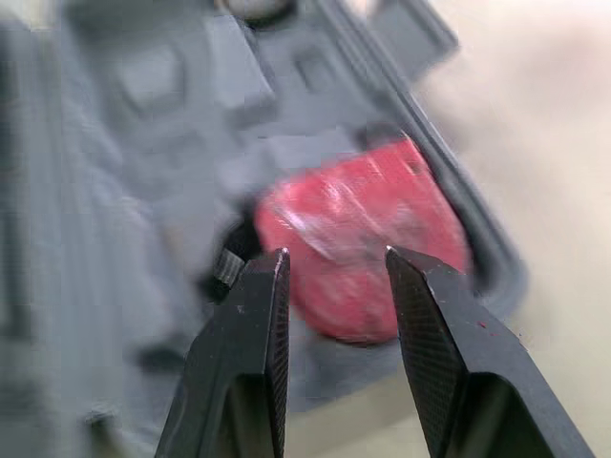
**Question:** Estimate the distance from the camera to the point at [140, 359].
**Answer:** Approximately 10.9 cm.

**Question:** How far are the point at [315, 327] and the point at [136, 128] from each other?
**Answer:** Approximately 10.9 cm.

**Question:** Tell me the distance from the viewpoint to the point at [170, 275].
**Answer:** Approximately 12.2 cm.

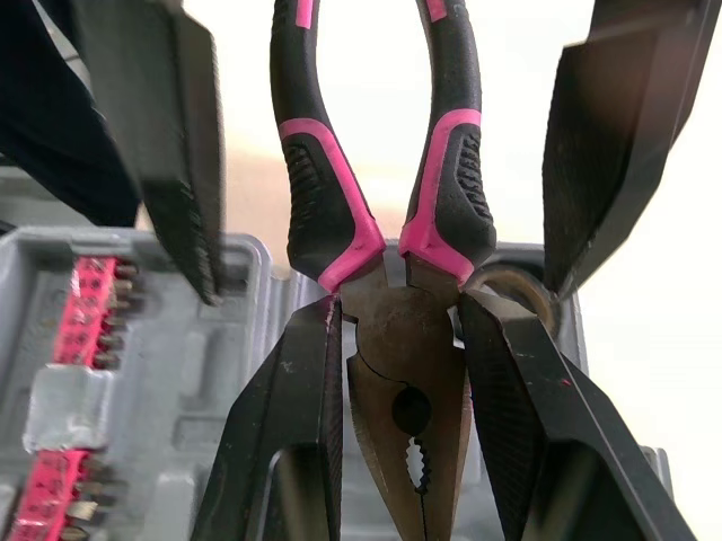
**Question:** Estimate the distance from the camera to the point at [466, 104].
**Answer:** Approximately 10.7 cm.

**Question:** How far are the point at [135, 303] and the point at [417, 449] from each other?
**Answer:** Approximately 15.6 cm.

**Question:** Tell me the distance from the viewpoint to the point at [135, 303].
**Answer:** Approximately 19.8 cm.

